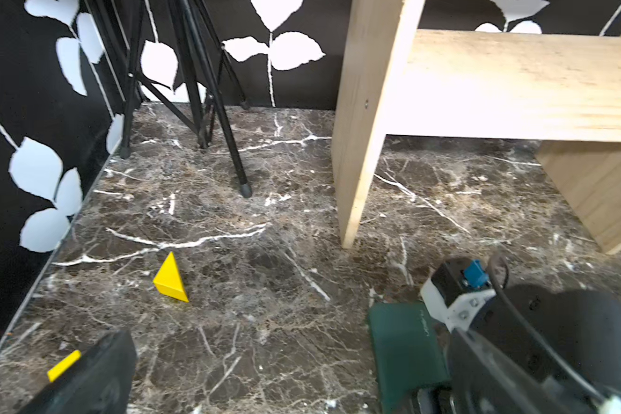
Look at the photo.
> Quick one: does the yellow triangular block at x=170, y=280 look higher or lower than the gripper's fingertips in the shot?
higher
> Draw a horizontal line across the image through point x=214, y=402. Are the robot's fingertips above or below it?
above
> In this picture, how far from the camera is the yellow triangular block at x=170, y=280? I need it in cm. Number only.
37.5
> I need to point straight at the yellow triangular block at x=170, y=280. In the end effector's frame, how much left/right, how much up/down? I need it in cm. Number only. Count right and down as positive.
(-14.9, 19.3)
